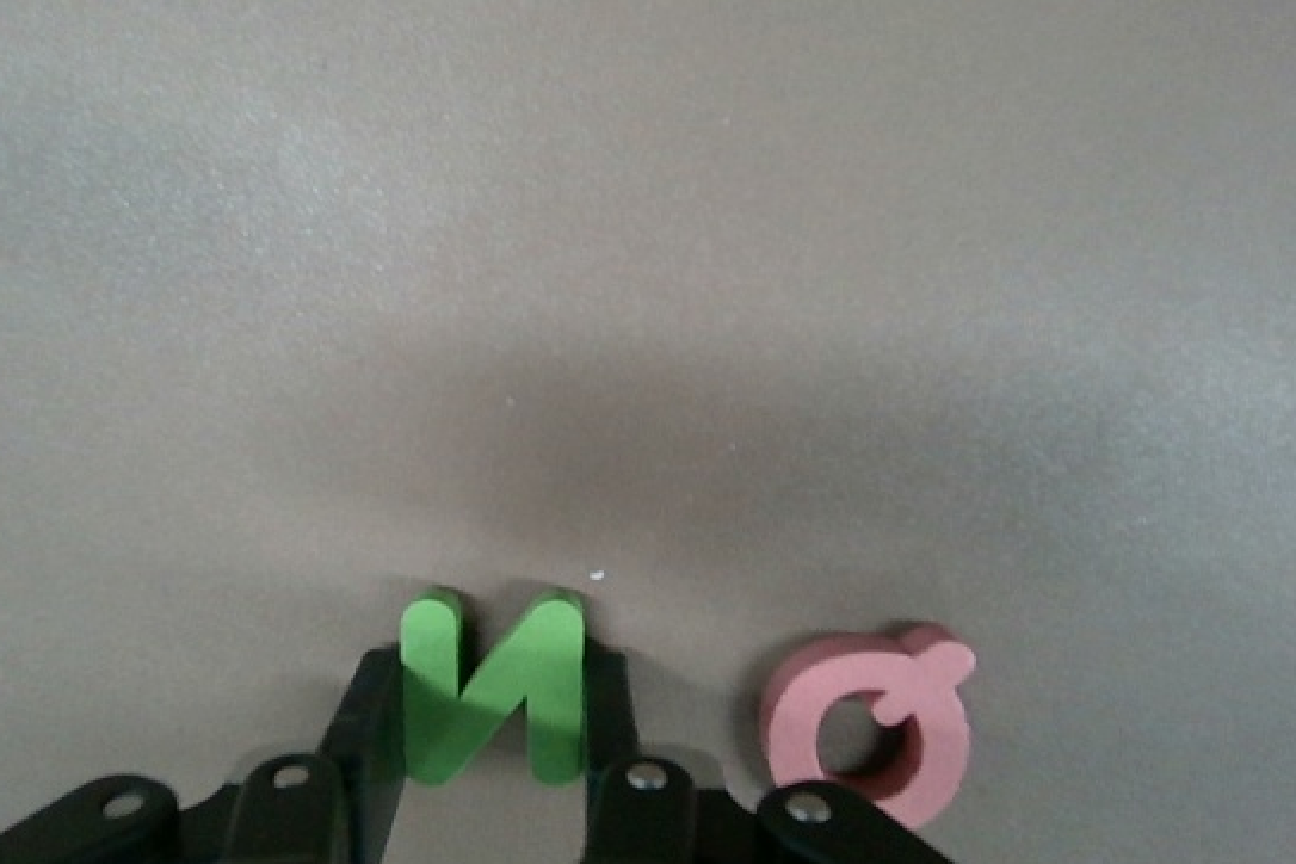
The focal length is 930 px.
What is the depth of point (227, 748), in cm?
16.4
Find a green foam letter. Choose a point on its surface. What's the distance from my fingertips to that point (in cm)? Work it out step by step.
Where the fingertips would meet: at (491, 739), depth: about 16.4 cm
Green foam letter: at (533, 667), depth: about 15.2 cm
Ahead = object depth - fingertip depth = 15.2 - 16.4 = -1.2 cm
Right of the fingertips: about 0.8 cm
Down from the fingertips: about -1.7 cm
Total distance = sqrt(ahead^2 + right^2 + down^2) = sqrt((-1.2)^2 + 0.8^2 + (-1.7)^2) = 2.2 cm
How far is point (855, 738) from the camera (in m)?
0.160
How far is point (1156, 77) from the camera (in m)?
0.149
